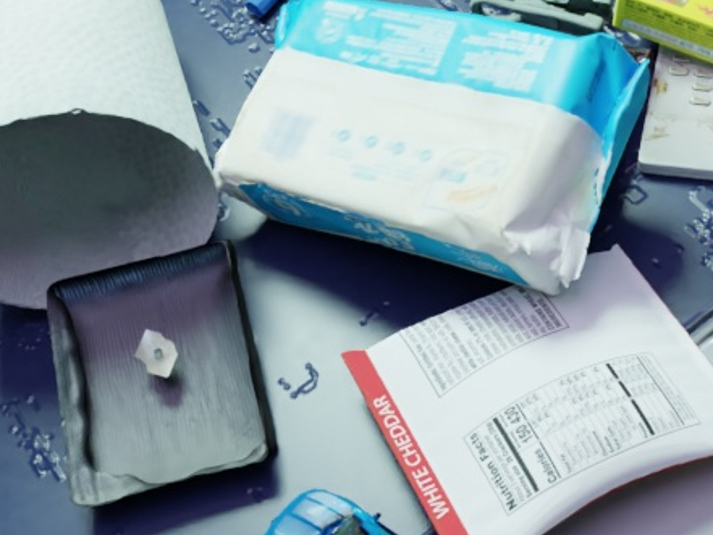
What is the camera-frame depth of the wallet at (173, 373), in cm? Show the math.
Opposite edges: (131, 265), (176, 483)
True size parallel to the image plane ≈ 10.2 cm
Apparent size = √((176 - 131)² + (483 - 265)²) = 223 px
Focal length ≈ 1480 px
Distance = focal length · true size / apparent size = 1480 · 10.2 / 223 = 67.7 cm
